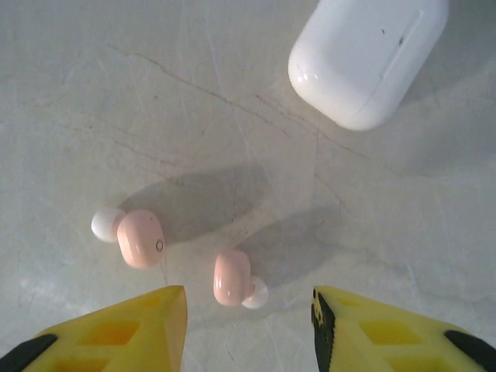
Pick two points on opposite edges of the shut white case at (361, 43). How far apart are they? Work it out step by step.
True size ≈ 4.2 cm
Edges: (312, 14), (415, 75)
Size in pixels = √((415 − 312)² + (75 − 14)²) = 120 px
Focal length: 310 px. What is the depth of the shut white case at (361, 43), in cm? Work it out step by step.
Distance from the camera = focal length × true size ÷ size in pixels = 310 × 4.2 ÷ 120 = 10.8 cm
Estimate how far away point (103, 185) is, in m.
0.113
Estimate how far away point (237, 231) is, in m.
0.125
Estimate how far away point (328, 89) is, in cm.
10.5
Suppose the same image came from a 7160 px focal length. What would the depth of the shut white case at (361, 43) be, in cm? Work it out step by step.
Distance from the camera = focal length × true size ÷ size in pixels = 7160 × 4.2 ÷ 120 = 250.6 cm
